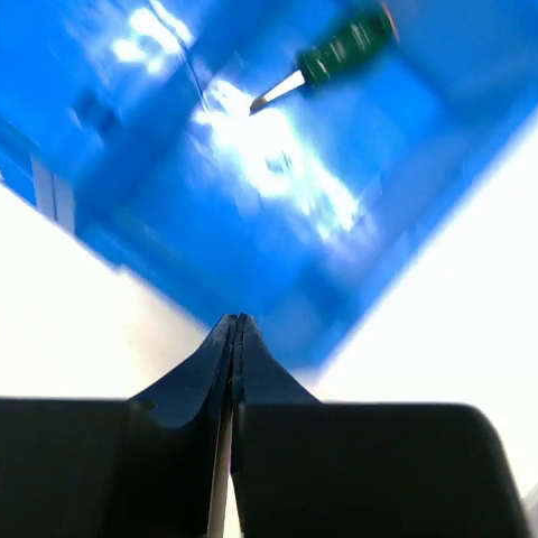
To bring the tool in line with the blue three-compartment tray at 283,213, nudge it right.
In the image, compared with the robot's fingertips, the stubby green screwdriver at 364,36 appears higher.
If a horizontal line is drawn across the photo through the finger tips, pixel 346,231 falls above it.
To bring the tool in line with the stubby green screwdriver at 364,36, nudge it right.
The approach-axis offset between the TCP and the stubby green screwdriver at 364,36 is 21 centimetres.
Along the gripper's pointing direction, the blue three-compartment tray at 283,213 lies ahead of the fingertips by 15 centimetres.
